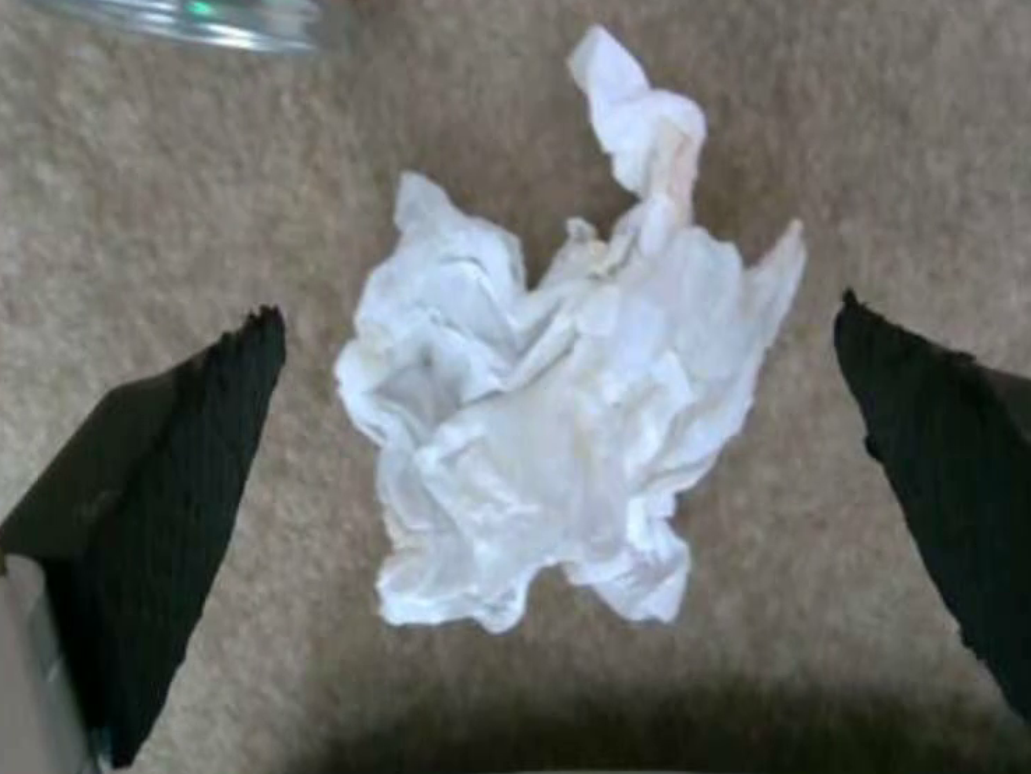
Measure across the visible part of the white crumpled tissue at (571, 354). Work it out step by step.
Real span ≈ 8.3 cm
Edges: (367, 278), (745, 419)
Span in the image = √((745 − 367)² + (419 − 278)²) = 403 px
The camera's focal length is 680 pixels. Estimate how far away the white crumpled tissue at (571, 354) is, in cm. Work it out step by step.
Depth = focal length × real span ÷ span in the image = 680 × 8.3 ÷ 403 = 14.0 cm
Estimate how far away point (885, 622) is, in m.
0.177
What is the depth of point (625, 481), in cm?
14.8
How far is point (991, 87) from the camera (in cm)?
11.9
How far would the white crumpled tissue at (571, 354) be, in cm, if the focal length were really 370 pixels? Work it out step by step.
Depth = focal length × real span ÷ span in the image = 370 × 8.3 ÷ 403 = 7.6 cm
